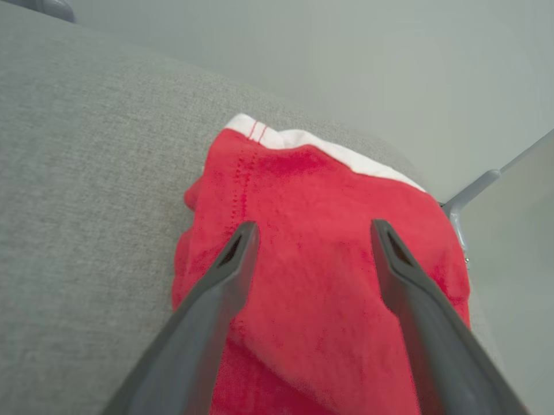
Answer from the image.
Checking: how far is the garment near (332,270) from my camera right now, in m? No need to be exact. Around 0.14 metres.
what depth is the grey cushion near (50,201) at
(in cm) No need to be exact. Around 14 centimetres.
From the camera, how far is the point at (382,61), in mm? Around 490 millimetres.
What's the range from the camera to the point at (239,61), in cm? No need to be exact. Around 50 centimetres.
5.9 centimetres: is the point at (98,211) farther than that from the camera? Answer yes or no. Yes.
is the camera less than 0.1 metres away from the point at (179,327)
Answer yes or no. Yes.
